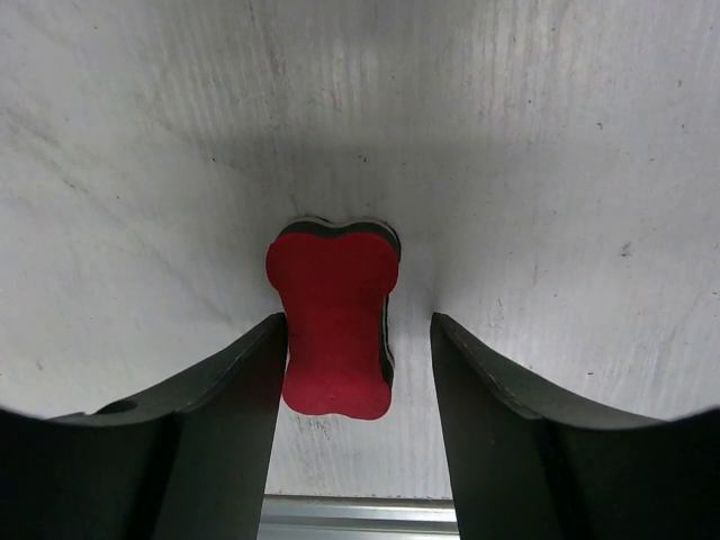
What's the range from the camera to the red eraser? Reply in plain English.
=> Around 13.4cm.
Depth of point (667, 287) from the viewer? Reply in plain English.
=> 14.1cm from the camera.
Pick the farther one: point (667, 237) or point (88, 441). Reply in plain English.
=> I think point (667, 237).
